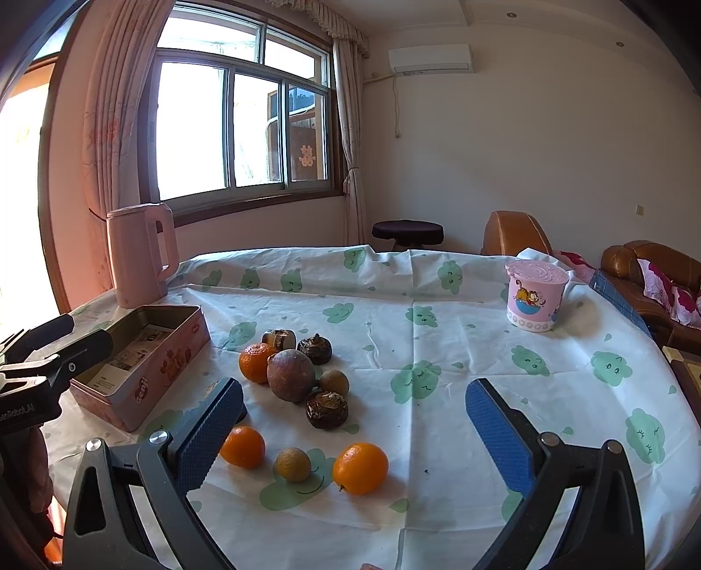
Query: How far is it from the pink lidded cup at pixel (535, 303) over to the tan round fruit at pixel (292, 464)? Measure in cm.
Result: 34.9 cm
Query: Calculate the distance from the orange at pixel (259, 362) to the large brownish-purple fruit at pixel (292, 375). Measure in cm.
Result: 5.2 cm
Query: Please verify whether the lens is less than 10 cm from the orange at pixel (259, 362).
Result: no
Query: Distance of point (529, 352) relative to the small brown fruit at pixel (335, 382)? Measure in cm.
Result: 24.6 cm
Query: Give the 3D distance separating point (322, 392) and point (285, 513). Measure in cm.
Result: 11.3 cm
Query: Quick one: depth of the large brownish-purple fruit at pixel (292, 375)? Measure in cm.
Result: 22.1 cm
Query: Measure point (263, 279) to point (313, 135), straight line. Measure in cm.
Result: 211.0 cm
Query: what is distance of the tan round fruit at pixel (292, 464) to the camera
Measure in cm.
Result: 15.8 cm
